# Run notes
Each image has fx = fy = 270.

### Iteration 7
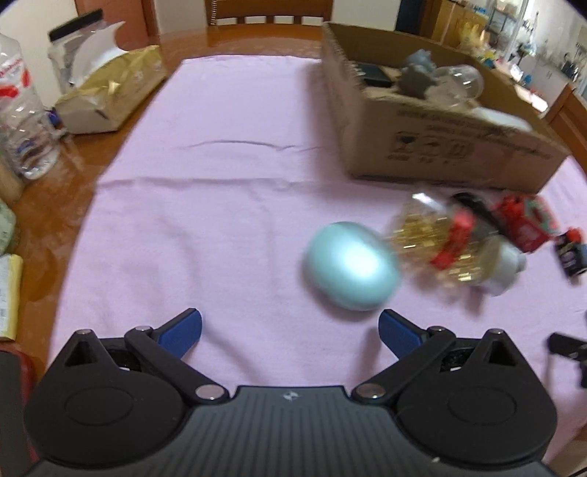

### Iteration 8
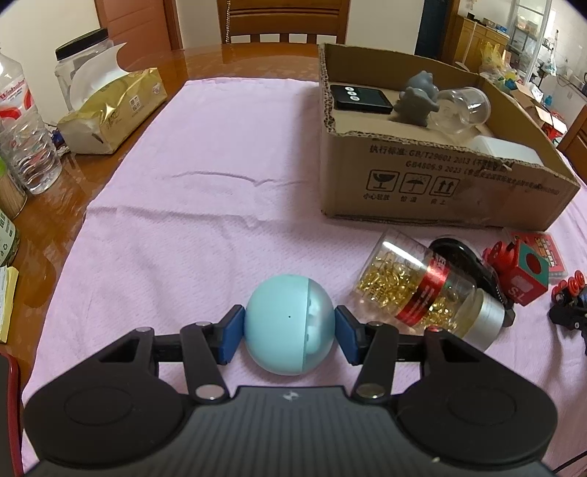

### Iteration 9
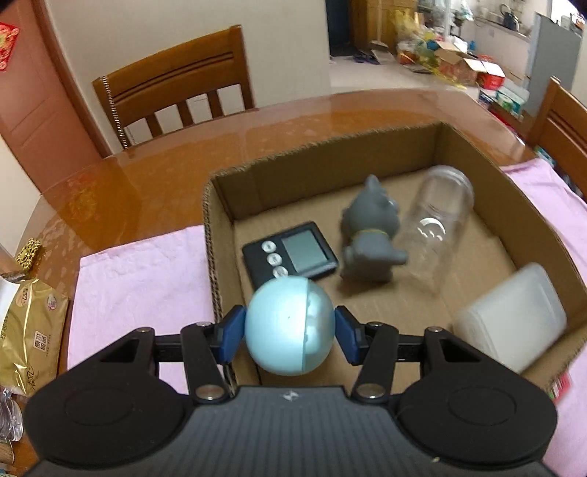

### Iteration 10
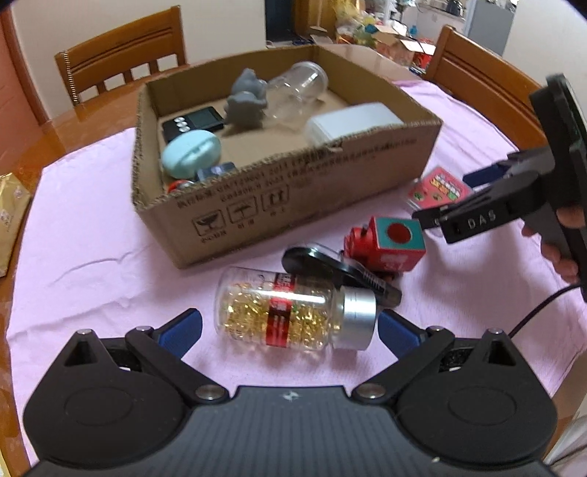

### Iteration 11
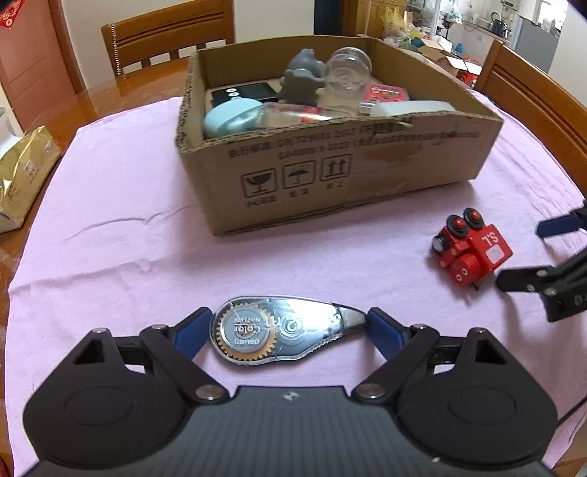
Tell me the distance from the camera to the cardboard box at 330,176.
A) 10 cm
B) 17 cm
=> B) 17 cm
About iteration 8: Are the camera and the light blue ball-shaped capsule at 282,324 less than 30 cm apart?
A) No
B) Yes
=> B) Yes
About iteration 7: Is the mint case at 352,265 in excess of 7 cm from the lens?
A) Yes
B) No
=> A) Yes
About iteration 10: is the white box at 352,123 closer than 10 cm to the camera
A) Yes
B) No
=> B) No
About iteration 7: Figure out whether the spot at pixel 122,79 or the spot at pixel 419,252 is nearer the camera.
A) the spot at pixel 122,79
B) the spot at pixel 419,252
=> B) the spot at pixel 419,252
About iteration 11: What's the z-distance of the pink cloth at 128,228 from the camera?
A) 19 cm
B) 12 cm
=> A) 19 cm
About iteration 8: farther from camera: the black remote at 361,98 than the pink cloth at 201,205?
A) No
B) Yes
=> B) Yes
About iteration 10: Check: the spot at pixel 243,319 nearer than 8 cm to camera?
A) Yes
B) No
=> B) No
